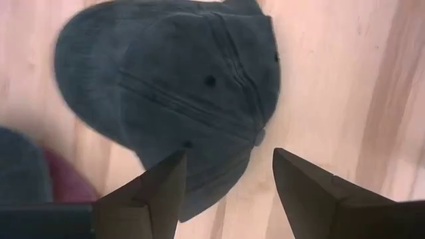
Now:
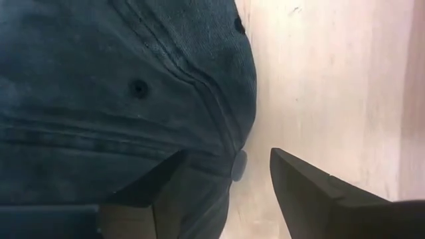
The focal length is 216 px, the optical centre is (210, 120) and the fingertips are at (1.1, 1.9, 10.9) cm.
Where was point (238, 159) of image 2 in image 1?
[260, 133]
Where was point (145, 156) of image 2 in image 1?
[202, 121]
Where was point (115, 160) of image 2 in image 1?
[188, 119]
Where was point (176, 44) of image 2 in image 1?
[240, 62]
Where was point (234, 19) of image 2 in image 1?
[274, 54]
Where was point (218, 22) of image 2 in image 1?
[265, 54]
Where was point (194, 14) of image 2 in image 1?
[254, 48]
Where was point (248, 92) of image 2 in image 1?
[273, 97]
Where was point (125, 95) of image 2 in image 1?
[202, 83]
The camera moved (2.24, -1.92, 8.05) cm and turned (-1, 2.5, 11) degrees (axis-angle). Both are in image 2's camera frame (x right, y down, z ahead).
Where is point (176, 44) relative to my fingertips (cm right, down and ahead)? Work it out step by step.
In image 1: (240, 62)
Lens distortion: small
With the camera's turn undone = (240, 62) rotated by (1, -2.5, -11) degrees = (219, 54)
Disparity in x = 219 − 176 = 43 px
Pixels from centre = 219 − 210 = 9 px
Depth = (focal length × move right − pixels from centre × move ahead) ÷ disparity = (216 × 2.24 − 9 × 8.05) ÷ 43 = (483.84 − 72.45) ÷ 43 = 411.39 ÷ 43 = 9.6 cm
Right of the camera = (x − centre x) × depth ÷ focal length = (176 − 210) × 9.6 ÷ 216 = -1.5 cm
Down from the camera = (y − centre y) × depth ÷ focal length = (44 − 120) × 9.6 ÷ 216 = -3.4 cm
Offset = (right, down, depth) − fingertips = (-1.5, -3.4, 9.6) − (1.1, 1.9, 10.9) = (-2.6, -5.3, -1.3) cm
Would closing now pinch that exact spot? no
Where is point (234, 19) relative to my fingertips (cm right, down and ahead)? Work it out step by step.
In image 1: (274, 54)
Lens distortion: small
With the camera's turn undone = (274, 54) rotated by (1, -2.5, -11) degrees = (250, 41)
Disparity in y = 41 − 19 = 22 px
Pixels from centre = 41 − 120 = -79 px
Depth = (focal length × move down − pixels from centre × move ahead) ÷ disparity = (216 × (-1.92) − (-79) × 8.05) ÷ 22 = (-414.72 − (-635.95)) ÷ 22 = 221.23 ÷ 22 = 10.1 cm
Right of the camera = (x − centre x) × depth ÷ focal length = (234 − 210) × 10.1 ÷ 216 = 1.1 cm
Down from the camera = (y − centre y) × depth ÷ focal length = (19 − 120) × 10.1 ÷ 216 = -4.7 cm
Offset = (right, down, depth) − fingertips = (1.1, -4.7, 10.1) − (1.1, 1.9, 10.9) = (0.0, -6.6, -0.8) cm
Would closing now pinch that exact spot? no
